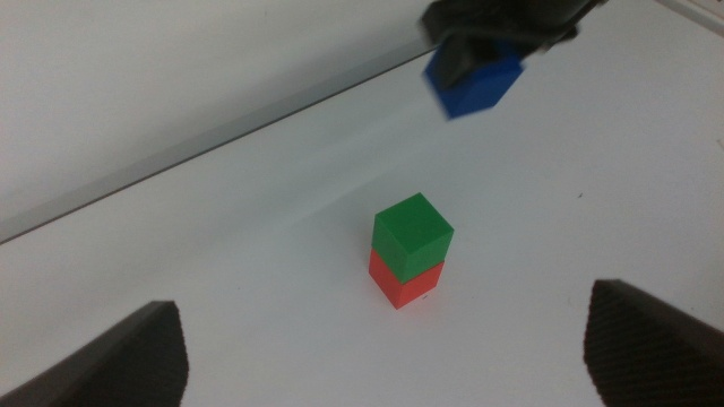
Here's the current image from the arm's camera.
1. I want to know the distance between the gripper fingertips and the green cube. In centimetres, please. Tell me briefly.
Roughly 31.2 centimetres.
